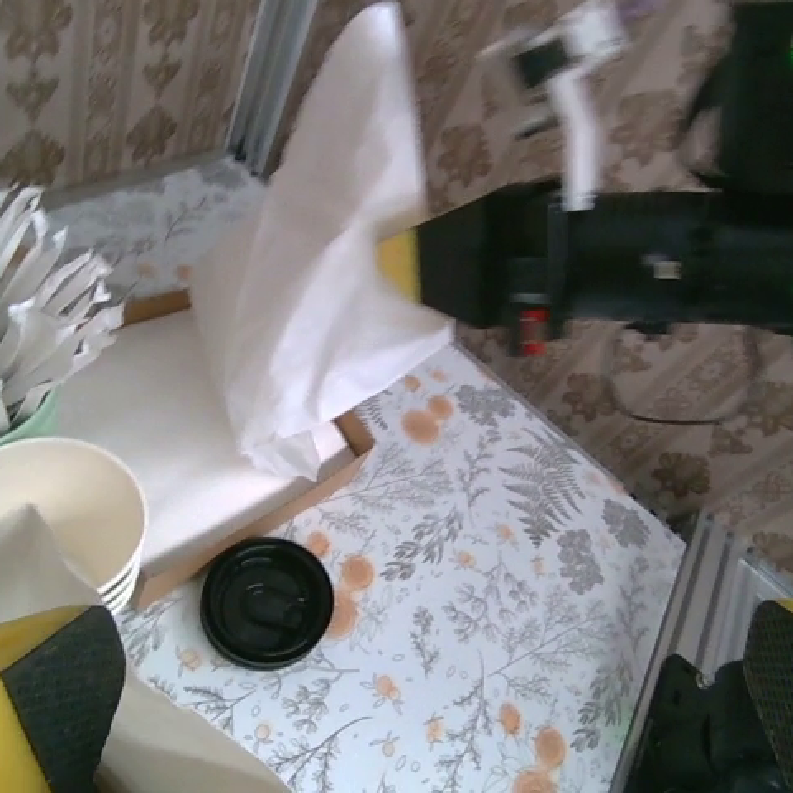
> If the camera swivels sideways, in which direction, right or left, is the round black lid lost before it is ever centred?
Right.
> Going by the picture, should the round black lid be shifted left or right to make it more off-centre?
Left.
